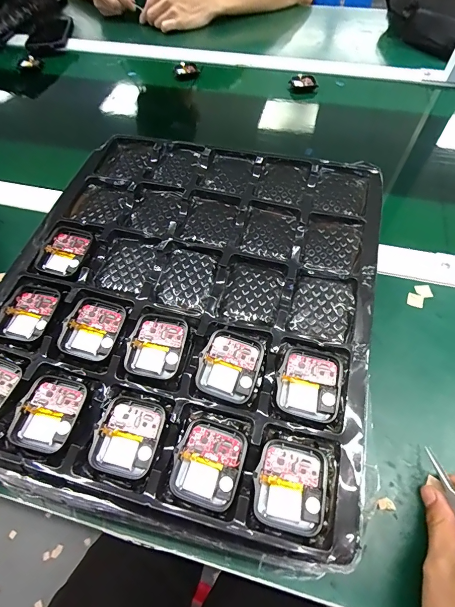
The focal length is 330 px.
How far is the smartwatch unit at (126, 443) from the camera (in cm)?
19.7
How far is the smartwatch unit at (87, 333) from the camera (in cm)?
22.9
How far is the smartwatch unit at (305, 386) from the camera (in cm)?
20.6
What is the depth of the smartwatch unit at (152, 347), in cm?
22.2
